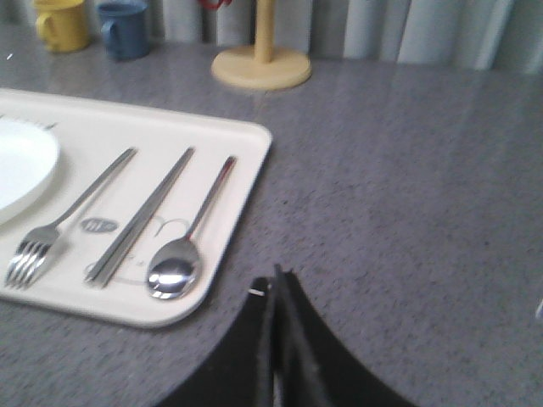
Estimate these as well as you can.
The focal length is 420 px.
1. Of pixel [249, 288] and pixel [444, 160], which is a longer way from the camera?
pixel [444, 160]
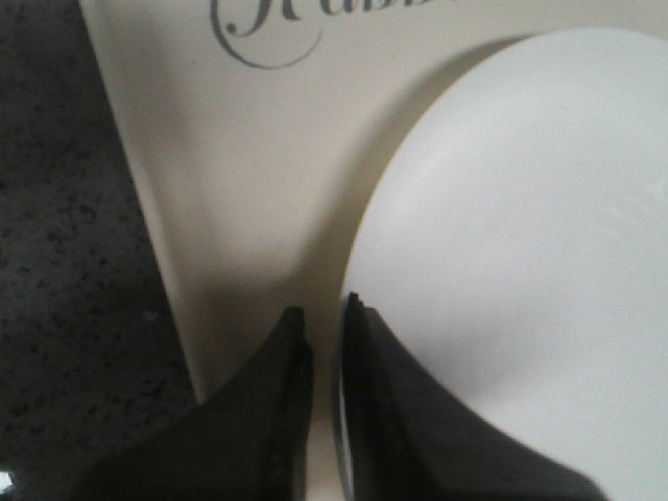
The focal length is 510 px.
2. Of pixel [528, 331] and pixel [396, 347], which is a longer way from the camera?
pixel [528, 331]
